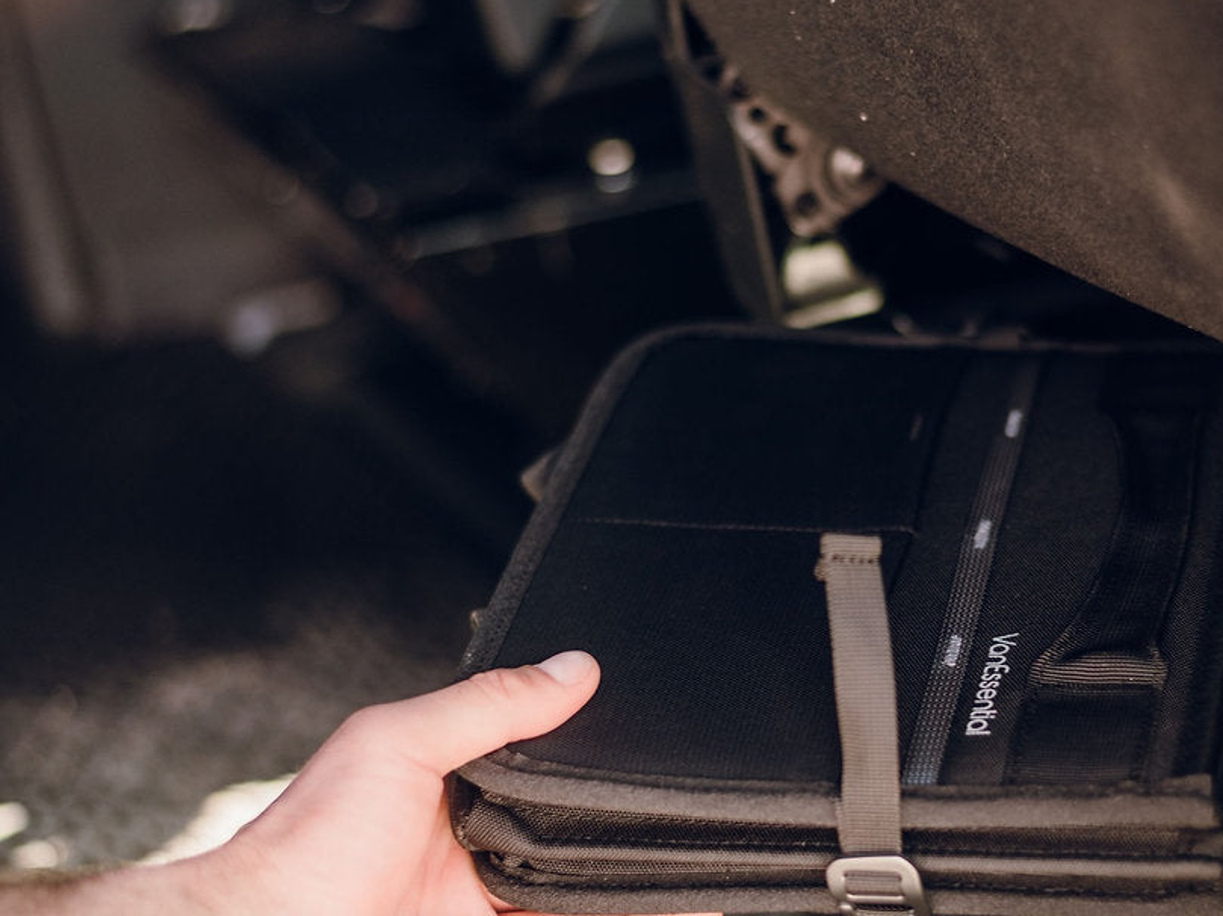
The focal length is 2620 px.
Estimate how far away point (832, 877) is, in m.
0.720
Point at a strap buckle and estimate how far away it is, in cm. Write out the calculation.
Pixel: (879, 889)
Edges: (829, 877), (928, 906)
Size in the image = √((928 − 829)² + (906 − 877)²) = 103 px
Actual size ≈ 2.9 cm
Distance = focal length × actual size / size in the image = 2620 × 2.9 / 103 = 73.8 cm
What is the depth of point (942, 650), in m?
0.762
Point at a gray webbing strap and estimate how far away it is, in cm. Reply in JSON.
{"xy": [866, 738], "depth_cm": 72.2}
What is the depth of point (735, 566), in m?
0.809
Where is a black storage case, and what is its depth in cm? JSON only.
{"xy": [938, 667], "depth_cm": 75.6}
